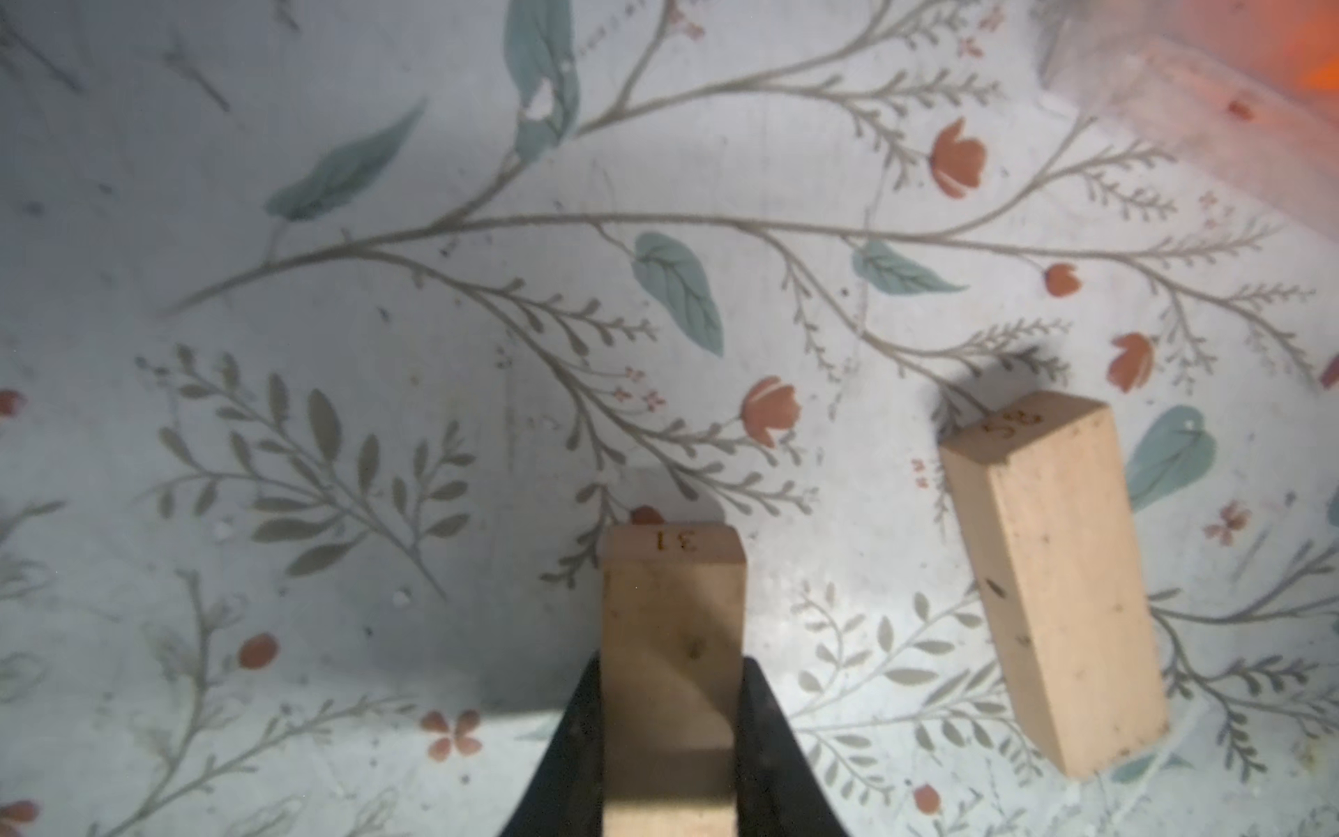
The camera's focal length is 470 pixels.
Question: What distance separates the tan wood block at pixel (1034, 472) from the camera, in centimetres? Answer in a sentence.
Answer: From the lens, the tan wood block at pixel (1034, 472) is about 8.4 centimetres away.

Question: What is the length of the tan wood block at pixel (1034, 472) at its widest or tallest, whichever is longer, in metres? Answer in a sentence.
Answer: From one end to the other, the tan wood block at pixel (1034, 472) is roughly 0.076 metres.

